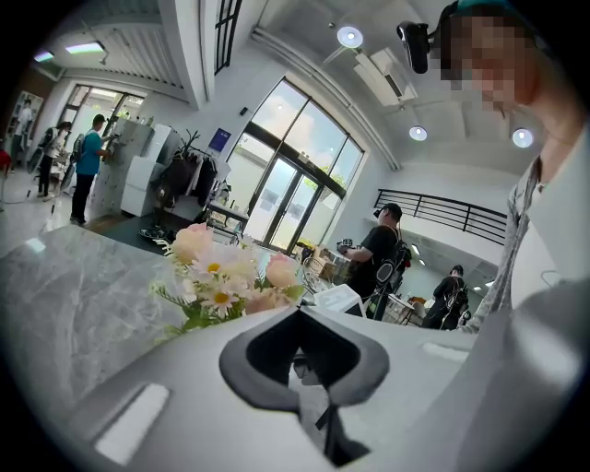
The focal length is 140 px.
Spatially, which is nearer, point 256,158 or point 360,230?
point 256,158

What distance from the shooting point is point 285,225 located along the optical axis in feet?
12.42

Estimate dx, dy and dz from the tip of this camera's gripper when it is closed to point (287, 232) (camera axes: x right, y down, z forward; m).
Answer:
(-0.271, -0.157, 3.764)

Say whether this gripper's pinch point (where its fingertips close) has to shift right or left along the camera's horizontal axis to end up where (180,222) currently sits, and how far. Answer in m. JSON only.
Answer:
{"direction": "left", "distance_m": 2.282}

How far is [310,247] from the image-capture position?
13.186 feet

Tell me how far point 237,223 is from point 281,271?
2.57 m

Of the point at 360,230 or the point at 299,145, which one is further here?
the point at 360,230

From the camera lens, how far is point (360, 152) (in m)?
4.09

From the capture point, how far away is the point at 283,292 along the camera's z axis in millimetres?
177

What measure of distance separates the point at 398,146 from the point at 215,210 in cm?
640.4

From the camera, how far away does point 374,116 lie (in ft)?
10.90

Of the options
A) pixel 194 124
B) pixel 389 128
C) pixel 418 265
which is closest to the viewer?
pixel 194 124

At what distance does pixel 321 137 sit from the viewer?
11.214 feet

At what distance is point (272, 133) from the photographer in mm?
2898

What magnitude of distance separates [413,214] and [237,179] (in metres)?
4.89

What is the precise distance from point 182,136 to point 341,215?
175.44 inches

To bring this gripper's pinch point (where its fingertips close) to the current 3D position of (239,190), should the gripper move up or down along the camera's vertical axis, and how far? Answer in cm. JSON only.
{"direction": "up", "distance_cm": 113.9}

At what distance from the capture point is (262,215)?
11.354 ft

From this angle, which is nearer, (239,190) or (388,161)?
(239,190)

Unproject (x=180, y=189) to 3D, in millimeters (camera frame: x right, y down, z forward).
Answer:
(-1936, -785, 1861)

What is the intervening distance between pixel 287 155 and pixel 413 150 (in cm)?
455.4

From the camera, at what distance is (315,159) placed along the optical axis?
11.631ft

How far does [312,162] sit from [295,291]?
3.98 m

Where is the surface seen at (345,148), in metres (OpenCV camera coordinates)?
(1.522, -2.750, 3.819)

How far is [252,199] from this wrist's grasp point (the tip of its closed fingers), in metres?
3.43

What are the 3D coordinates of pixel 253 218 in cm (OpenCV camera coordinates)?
(-106.9, -46.4, 339.8)

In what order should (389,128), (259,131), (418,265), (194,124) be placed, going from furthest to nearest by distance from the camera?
(418,265) > (389,128) > (259,131) > (194,124)
